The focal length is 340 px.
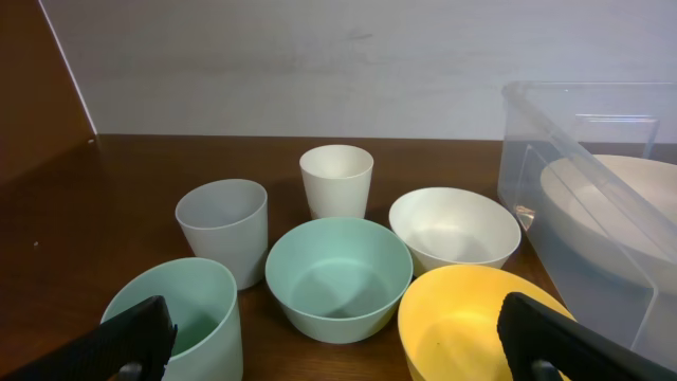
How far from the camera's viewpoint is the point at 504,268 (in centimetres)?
33.0

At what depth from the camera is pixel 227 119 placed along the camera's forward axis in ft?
2.08

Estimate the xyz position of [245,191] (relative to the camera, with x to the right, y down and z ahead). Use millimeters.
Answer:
(-88, 0, 321)

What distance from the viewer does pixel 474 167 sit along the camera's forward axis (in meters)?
0.52

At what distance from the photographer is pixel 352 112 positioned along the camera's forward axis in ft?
1.99

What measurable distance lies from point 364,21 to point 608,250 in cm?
45.6

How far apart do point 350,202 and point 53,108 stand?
23.25 inches

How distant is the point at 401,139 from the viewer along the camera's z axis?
614mm

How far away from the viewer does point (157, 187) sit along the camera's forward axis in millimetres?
488

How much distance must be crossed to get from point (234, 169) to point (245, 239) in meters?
0.28

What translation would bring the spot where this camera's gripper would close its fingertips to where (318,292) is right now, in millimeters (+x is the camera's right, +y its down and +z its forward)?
(-18, 57, 213)

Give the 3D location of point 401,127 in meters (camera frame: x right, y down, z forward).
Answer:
(0.109, -0.113, 0.609)

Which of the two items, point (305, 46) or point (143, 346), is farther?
point (305, 46)

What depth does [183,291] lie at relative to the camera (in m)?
0.24

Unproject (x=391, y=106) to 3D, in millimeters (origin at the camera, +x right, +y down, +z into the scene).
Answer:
(89, -147, 593)

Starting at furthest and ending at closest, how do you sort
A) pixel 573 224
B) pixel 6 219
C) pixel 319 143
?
pixel 319 143
pixel 6 219
pixel 573 224

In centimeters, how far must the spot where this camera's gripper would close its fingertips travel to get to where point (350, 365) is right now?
18.6

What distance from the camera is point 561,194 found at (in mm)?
281

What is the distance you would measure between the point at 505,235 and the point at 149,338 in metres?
0.31

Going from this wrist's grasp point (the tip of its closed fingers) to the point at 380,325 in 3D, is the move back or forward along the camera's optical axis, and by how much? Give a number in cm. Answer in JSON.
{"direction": "forward", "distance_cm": 15.6}

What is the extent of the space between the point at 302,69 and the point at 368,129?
15.5 cm

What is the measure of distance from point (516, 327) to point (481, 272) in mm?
195

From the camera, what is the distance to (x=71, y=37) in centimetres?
59.4

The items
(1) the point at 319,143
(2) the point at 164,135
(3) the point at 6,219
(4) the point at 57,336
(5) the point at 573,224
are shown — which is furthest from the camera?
(2) the point at 164,135

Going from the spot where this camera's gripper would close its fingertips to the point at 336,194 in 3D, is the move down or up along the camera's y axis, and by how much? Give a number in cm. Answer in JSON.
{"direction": "up", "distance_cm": 3.1}

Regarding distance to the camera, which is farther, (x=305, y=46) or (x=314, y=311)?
(x=305, y=46)
